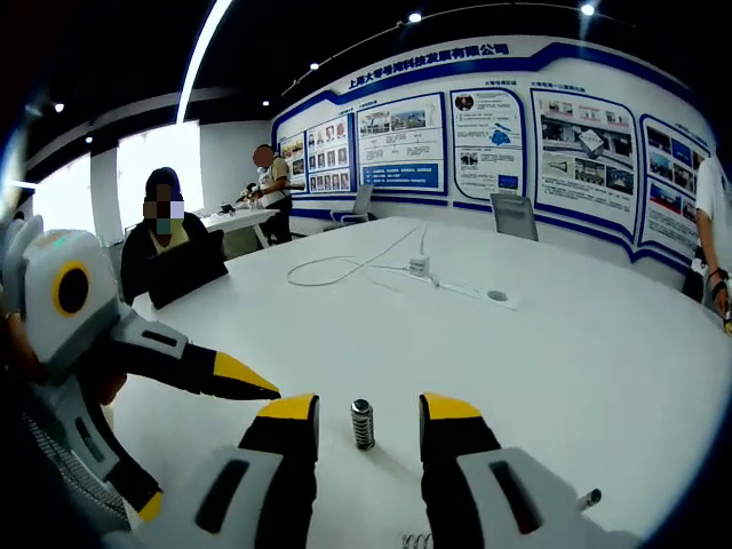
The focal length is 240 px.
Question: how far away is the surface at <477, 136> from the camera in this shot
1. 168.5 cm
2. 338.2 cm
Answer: 1

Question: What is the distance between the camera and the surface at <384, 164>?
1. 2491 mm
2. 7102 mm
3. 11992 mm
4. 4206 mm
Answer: 1

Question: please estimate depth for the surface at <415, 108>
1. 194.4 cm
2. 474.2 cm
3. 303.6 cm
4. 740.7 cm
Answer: 1

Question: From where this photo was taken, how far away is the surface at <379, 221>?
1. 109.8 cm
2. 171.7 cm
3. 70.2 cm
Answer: 1

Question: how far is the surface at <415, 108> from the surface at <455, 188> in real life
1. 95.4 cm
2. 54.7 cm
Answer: 1

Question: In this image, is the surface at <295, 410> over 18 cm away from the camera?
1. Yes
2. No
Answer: 2

